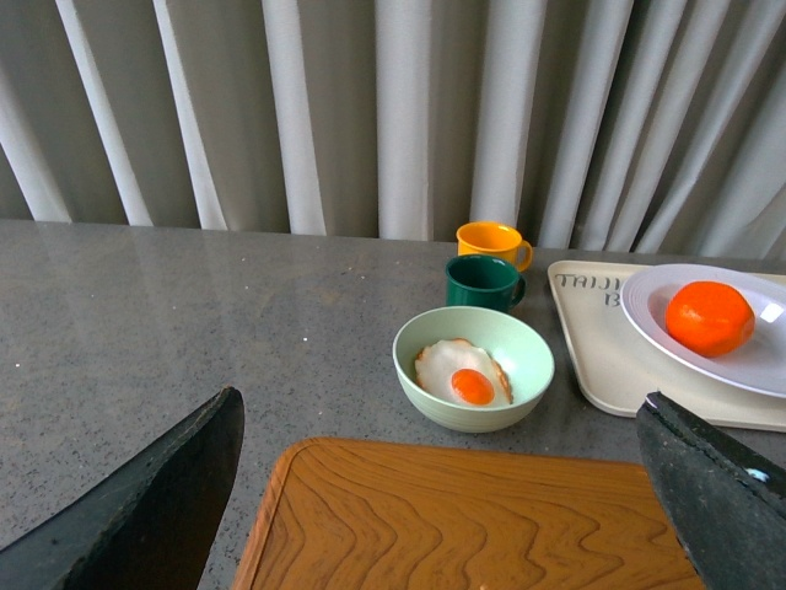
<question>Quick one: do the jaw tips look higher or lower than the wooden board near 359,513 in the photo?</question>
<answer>Higher.</answer>
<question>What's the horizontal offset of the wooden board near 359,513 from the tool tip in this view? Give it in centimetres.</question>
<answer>3 centimeters to the left.</answer>
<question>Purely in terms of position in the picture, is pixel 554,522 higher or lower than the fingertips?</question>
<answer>Lower.</answer>
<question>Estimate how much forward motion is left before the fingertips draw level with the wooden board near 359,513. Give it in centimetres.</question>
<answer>13 centimeters.</answer>
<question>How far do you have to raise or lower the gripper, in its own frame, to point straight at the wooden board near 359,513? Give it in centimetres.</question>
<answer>21 centimeters down.</answer>
